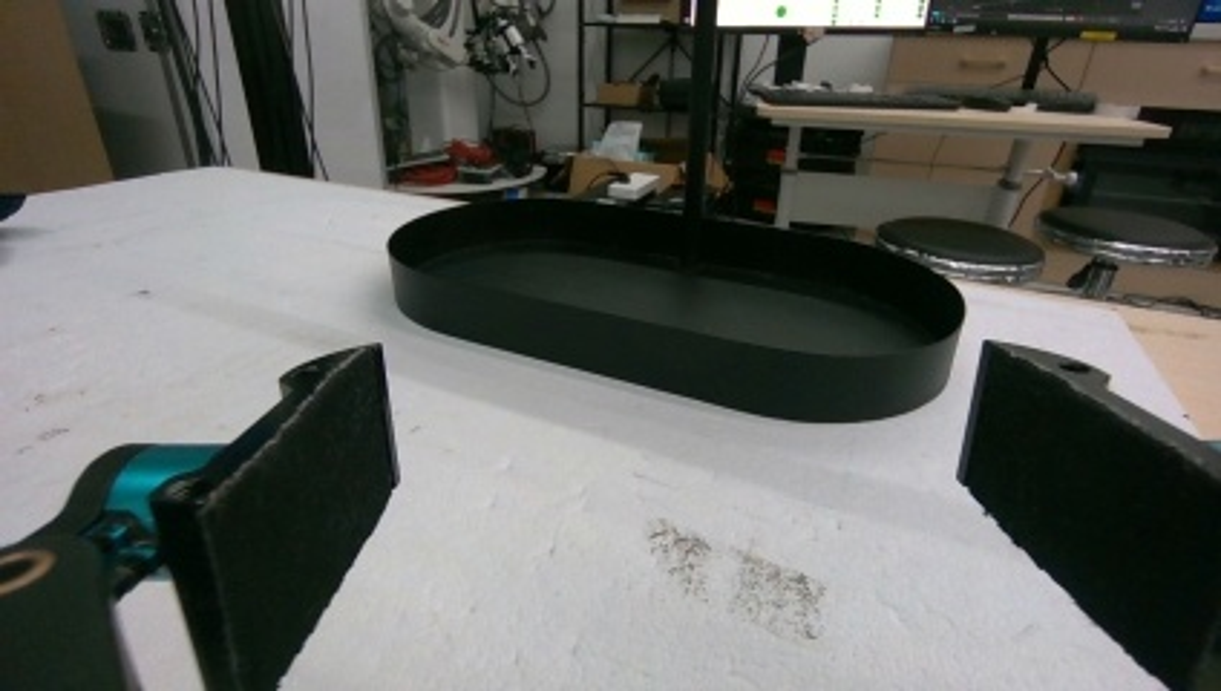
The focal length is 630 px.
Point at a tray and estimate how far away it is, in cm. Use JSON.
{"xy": [678, 309], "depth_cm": 33.5}
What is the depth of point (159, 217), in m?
0.481
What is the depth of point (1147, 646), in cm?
6.7
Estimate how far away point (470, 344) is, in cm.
29.5
